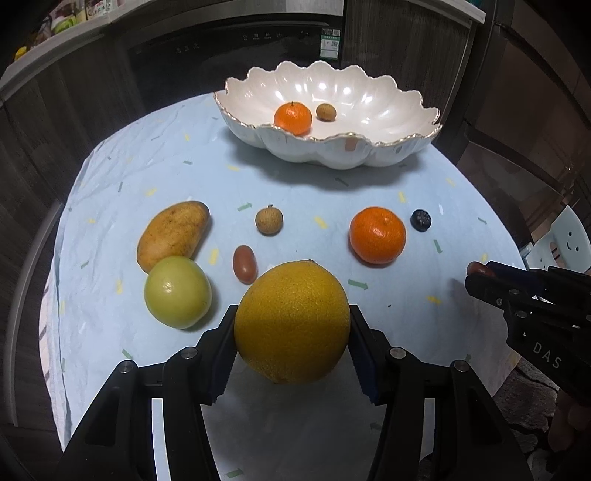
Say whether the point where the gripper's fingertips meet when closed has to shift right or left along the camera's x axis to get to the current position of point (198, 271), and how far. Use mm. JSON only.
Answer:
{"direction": "left", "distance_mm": 61}

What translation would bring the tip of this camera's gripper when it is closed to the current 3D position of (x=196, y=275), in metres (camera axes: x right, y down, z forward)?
(-0.060, -0.020, 0.004)

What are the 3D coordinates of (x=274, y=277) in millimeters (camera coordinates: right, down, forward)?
(-8, 11, 100)

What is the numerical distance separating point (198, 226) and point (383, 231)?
0.142m

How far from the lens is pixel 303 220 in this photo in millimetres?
198

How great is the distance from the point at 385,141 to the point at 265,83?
20.4cm

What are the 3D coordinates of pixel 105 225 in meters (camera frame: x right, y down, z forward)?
(-0.213, -0.030, 0.192)

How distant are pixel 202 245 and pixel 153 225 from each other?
1.84 inches

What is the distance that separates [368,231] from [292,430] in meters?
0.146

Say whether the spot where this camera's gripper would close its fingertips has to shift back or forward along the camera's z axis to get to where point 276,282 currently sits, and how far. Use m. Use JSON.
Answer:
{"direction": "back", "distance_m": 0.034}

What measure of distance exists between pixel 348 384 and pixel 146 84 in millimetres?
808

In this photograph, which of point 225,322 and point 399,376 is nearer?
point 399,376

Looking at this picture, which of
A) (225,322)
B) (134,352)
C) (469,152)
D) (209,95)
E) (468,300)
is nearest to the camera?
(225,322)

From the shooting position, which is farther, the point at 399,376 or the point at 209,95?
the point at 209,95

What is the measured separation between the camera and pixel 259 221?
0.179 m

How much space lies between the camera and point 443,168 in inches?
9.49

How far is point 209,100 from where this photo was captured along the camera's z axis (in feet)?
1.124

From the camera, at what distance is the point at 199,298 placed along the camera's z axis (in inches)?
5.14

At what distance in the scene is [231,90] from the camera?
0.790ft

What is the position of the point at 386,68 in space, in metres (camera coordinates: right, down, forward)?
(0.229, -0.448, 0.387)

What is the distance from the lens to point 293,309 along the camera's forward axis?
87 mm

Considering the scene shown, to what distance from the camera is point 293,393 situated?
0.414 feet

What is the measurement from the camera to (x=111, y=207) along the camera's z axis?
0.673 ft

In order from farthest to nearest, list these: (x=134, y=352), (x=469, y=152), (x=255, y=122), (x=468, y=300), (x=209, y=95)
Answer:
(x=469, y=152), (x=209, y=95), (x=255, y=122), (x=468, y=300), (x=134, y=352)

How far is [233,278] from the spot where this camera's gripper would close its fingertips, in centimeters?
6.0

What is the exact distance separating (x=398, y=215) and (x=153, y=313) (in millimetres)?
220

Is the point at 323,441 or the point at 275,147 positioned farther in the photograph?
the point at 275,147
